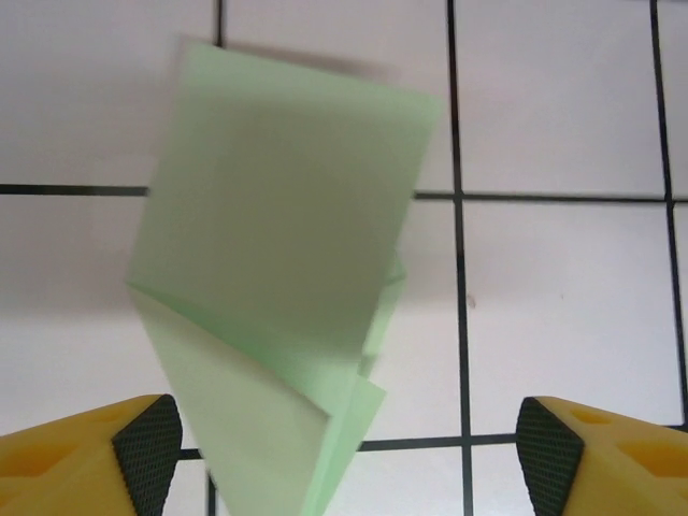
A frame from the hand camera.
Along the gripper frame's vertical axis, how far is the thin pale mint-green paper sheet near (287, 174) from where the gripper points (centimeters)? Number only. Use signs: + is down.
-2.7
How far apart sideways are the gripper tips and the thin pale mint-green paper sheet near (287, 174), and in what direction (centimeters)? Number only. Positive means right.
-2.4
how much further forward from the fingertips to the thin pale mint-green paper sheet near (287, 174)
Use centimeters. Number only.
10.1
